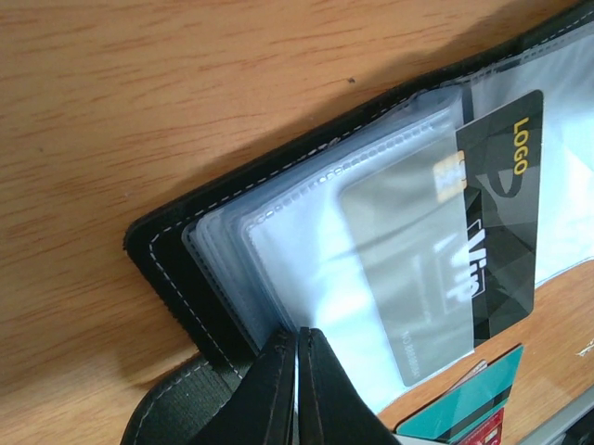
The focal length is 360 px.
(1) Towing the teal credit card at <452, 416> and the grey VIP card at <403, 210> away from the lens together, is the teal credit card at <452, 416> the trailing one?
Solution: no
(2) Would an arrow drawn from the gripper pointing away from the teal credit card at <452, 416> aim to the left or right?
Solution: left
(3) Would at least one of these be false in the camera view: 'the teal credit card at <452, 416> is left of the gripper', 'the gripper is right of the teal credit card at <452, 416>'?
Solution: yes
